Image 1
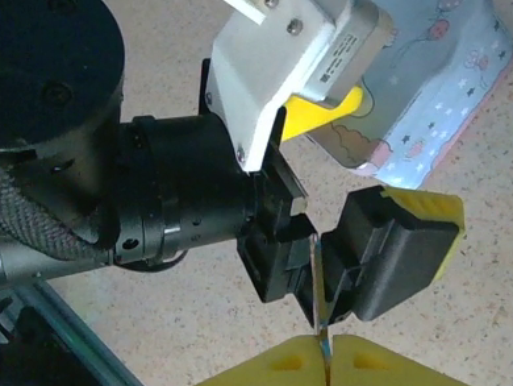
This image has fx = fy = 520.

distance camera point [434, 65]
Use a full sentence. From the lens, point [434, 65] is about 10.7 in away.
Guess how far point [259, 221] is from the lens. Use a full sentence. In camera coordinates, point [259, 221] has a depth of 8.5 in.
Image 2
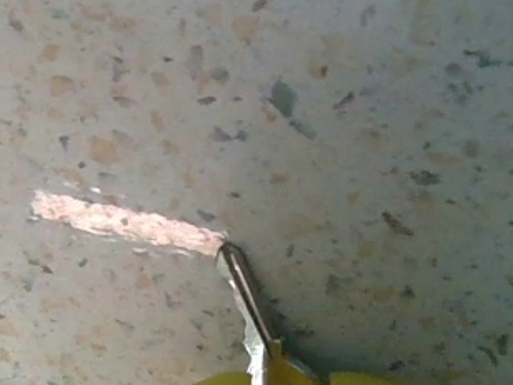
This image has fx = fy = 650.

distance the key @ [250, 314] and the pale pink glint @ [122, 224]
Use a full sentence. The distance of the key @ [250, 314] from the pale pink glint @ [122, 224] is about 0.9 in.
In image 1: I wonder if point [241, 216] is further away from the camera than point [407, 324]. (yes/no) no
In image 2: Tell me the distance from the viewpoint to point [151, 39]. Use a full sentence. Measured from the camera, point [151, 39] is 3.2 in away.
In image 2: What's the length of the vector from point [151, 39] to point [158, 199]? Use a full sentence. The actual distance between point [151, 39] and point [158, 199] is close to 0.9 in.
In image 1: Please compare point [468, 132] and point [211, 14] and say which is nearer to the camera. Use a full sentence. Measured from the camera, the closer of point [468, 132] and point [211, 14] is point [468, 132].
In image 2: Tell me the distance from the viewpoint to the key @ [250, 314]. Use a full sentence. Measured from the camera, the key @ [250, 314] is 3.6 in away.
